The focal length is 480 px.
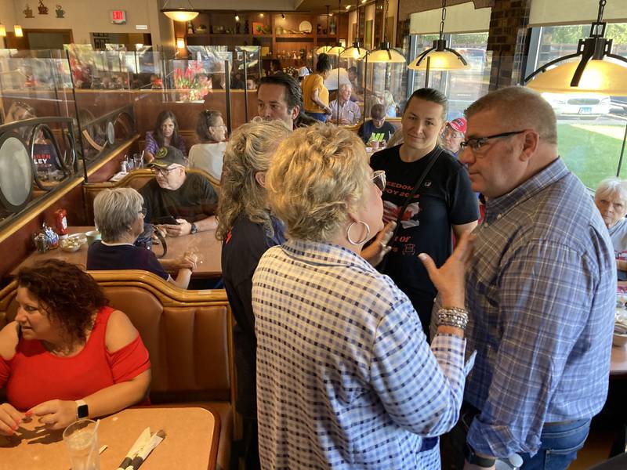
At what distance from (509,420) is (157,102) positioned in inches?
208

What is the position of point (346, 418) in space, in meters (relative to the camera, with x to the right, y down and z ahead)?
(0.06, 0.35, 0.92)

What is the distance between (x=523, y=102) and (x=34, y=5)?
13185 millimetres

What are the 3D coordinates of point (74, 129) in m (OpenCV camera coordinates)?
(-2.12, -0.94, 4.23)

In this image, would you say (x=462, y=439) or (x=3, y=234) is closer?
(x=462, y=439)

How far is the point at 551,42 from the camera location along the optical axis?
12.7 feet

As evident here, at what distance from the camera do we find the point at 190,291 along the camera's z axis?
1892mm

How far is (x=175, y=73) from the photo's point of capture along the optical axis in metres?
5.46

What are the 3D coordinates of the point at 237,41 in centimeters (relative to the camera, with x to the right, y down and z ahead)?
(-226, -580, 1423)

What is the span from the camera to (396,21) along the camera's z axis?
780 cm

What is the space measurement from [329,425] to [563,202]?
70 centimetres

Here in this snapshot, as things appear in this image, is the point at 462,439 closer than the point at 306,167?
No

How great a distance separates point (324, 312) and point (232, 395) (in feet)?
4.17

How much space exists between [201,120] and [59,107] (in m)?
1.43

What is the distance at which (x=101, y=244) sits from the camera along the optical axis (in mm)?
2145

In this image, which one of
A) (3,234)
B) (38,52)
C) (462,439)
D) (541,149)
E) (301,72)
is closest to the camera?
(541,149)

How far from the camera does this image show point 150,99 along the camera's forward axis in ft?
17.9

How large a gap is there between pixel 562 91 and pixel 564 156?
2.65 metres

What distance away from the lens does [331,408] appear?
2.99ft

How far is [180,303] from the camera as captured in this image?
6.10 ft

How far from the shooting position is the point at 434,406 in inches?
35.6

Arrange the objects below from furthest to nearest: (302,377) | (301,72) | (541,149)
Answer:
(301,72)
(541,149)
(302,377)

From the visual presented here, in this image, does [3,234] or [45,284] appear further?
[3,234]
